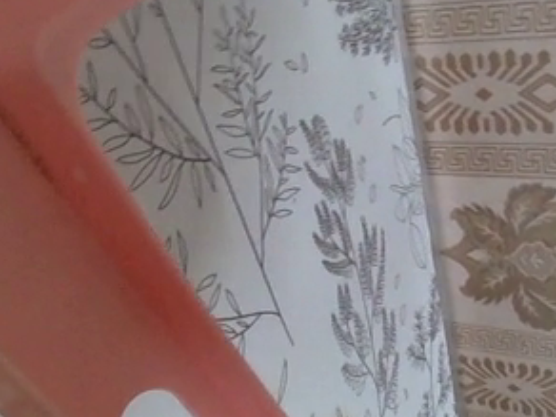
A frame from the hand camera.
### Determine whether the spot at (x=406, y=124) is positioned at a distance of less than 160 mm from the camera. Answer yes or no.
No

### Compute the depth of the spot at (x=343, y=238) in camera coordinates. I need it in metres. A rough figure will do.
About 0.21 m

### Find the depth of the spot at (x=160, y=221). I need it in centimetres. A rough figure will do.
About 15 cm

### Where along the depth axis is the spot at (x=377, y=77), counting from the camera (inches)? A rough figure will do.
About 9 in

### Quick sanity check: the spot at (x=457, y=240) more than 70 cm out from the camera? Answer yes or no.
No

